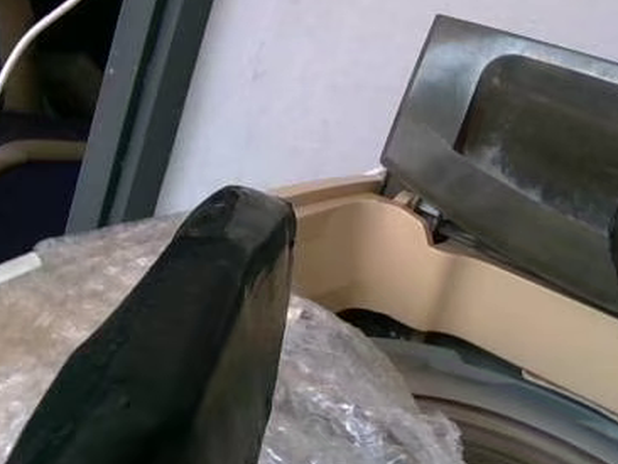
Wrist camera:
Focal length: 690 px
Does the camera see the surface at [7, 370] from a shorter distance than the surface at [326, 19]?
yes
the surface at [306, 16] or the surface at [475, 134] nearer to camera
surface at [475, 134]
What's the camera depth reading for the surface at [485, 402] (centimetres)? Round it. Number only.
52
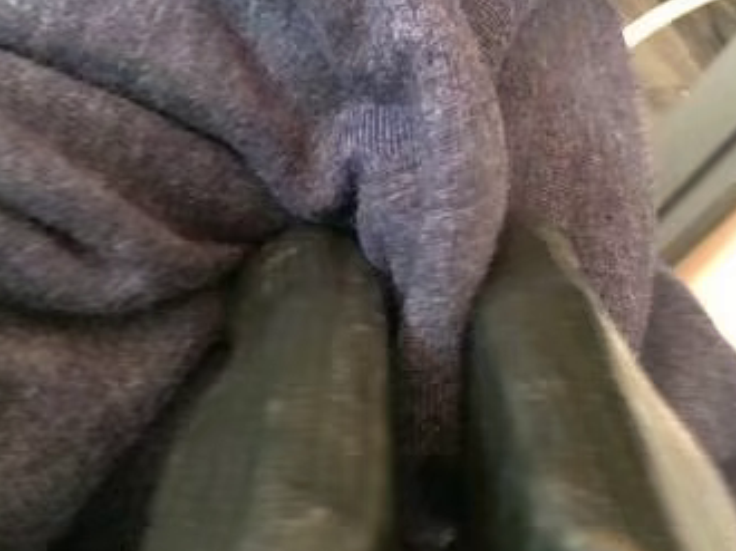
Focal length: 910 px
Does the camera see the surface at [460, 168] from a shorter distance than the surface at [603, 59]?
yes
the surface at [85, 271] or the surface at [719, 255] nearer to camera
surface at [85, 271]
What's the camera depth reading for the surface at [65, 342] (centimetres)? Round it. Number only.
7
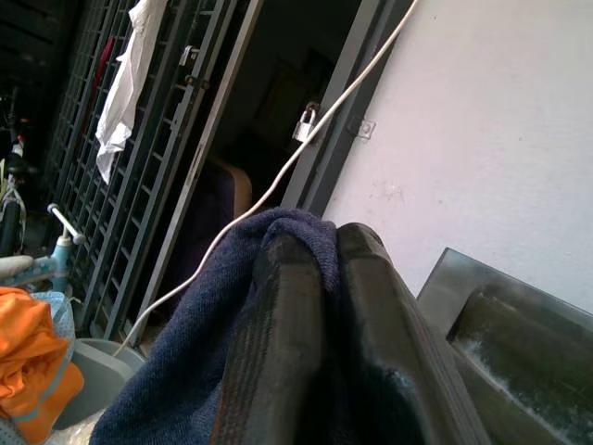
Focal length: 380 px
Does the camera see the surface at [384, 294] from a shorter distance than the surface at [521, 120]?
yes
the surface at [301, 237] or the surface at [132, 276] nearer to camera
surface at [301, 237]
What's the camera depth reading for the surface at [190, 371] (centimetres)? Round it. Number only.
9
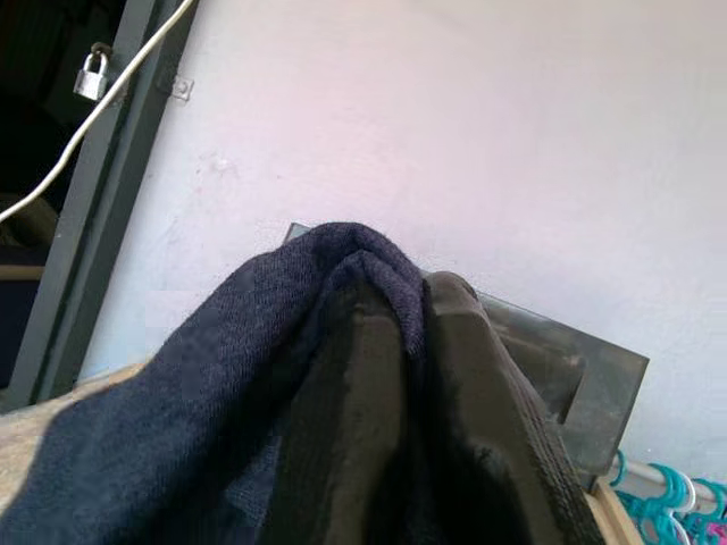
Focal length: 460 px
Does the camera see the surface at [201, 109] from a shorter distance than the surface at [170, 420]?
no
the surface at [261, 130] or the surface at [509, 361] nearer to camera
surface at [509, 361]
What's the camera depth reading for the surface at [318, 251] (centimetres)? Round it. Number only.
9
